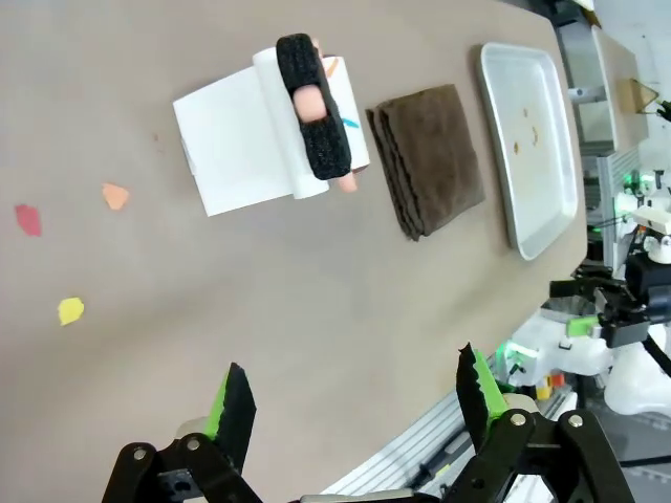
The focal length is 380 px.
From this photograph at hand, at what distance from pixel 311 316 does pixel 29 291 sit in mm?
264

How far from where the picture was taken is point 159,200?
0.279 metres

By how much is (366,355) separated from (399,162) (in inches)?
8.85

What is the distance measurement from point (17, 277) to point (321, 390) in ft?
1.042

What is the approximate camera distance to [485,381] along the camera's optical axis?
11.3 centimetres

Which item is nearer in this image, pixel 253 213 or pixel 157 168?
pixel 157 168

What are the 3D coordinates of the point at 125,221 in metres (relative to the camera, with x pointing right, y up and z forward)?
(-0.171, 0.039, 0.264)

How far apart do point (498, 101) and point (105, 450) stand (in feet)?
2.283

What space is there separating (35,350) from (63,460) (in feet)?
0.347

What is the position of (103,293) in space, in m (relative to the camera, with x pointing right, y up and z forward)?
(-0.190, -0.018, 0.259)

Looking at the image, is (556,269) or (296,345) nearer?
(296,345)

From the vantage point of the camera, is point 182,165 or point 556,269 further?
point 556,269

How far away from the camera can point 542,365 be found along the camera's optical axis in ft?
2.736

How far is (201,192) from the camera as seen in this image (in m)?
0.296

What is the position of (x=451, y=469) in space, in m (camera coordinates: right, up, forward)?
(0.264, -0.482, 0.806)

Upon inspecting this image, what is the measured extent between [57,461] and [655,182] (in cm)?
308.6

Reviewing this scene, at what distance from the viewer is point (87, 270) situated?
0.249 m

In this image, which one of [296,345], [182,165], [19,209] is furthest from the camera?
[296,345]

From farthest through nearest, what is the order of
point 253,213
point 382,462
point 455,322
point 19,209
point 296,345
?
point 382,462
point 455,322
point 296,345
point 253,213
point 19,209

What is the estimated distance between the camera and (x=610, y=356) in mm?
719

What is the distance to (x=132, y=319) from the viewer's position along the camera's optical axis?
275 mm

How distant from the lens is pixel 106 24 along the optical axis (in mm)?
222

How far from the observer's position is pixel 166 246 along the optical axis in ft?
0.940
